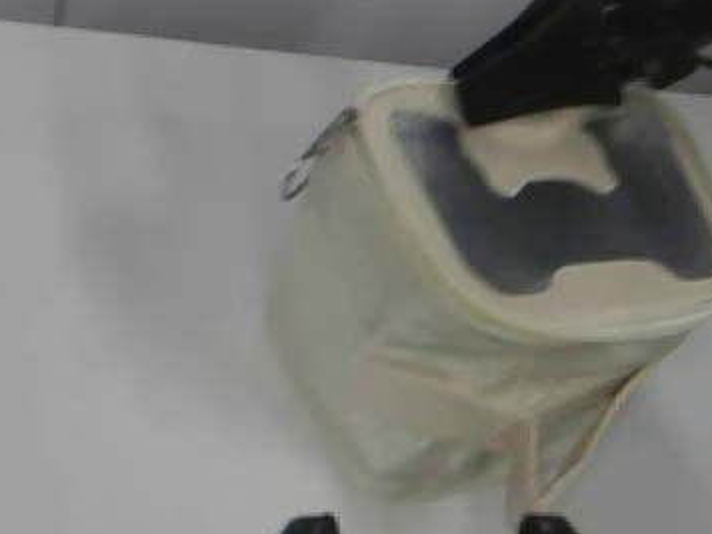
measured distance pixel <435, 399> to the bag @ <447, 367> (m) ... 0.020
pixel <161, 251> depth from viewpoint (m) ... 0.523
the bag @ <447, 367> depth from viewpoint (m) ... 0.397
